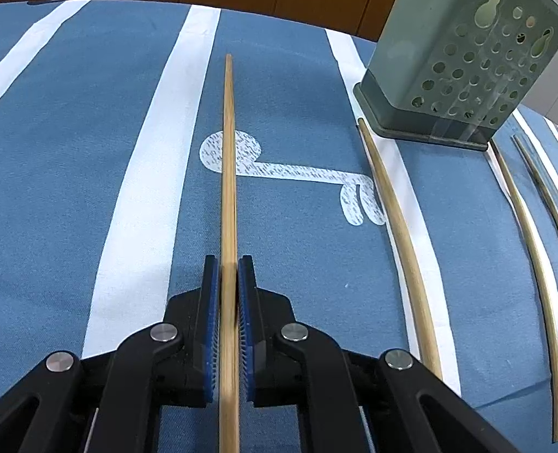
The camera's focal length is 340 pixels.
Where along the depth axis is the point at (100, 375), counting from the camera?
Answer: 2.5 in
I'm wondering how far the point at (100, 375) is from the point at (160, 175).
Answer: 4.1 in
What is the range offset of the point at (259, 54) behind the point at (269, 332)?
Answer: 5.8 in
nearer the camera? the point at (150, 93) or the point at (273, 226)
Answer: The point at (273, 226)
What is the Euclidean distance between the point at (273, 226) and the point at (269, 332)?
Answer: 2.9 in
